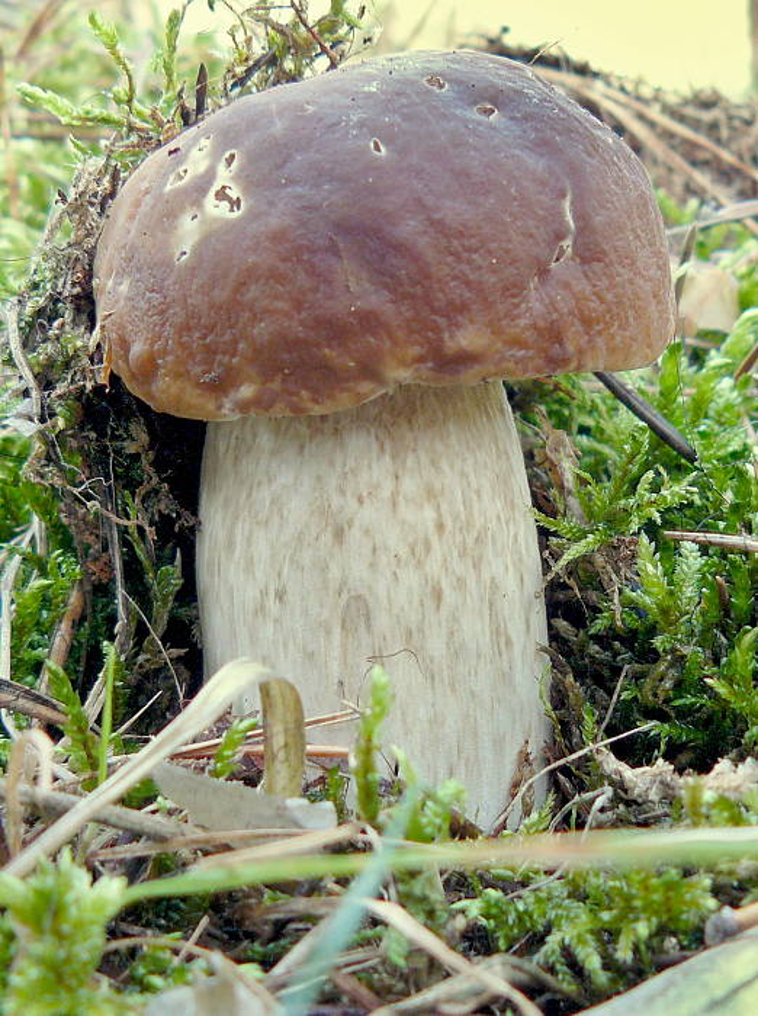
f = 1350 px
What's your best estimate of how long the dried leaf located at 238,803 is? Give it in cm. Leave out the unit. -> 2.6
I'm about to grab the mushroom located at 385,376. How wide is it? Give it in cm. Leave out the unit. -> 8.3
How wide should I open the fingers to get around the white mushroom stem located at 385,575? Give it in cm. Leave out the unit. -> 6.3
Determine the physical width of the twig located at 562,762. Give it in cm. Leave out the unit. -> 0.1
The white mushroom stem located at 385,575 or the dried leaf located at 238,803, farther from camera? -> white mushroom stem
